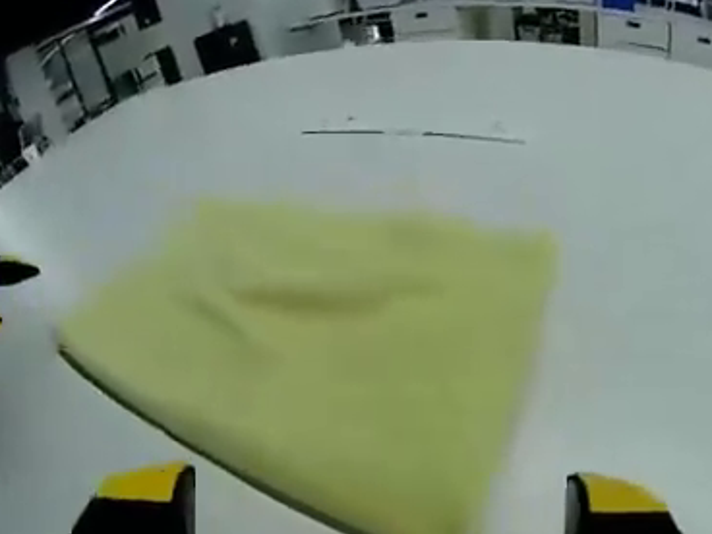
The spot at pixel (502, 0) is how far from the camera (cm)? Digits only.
174.1
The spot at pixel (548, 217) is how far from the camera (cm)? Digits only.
28.7
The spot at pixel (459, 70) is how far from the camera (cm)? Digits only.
65.1
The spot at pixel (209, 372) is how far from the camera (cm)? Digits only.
23.9
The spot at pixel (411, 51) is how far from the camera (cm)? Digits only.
84.1
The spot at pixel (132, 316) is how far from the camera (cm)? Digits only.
30.1
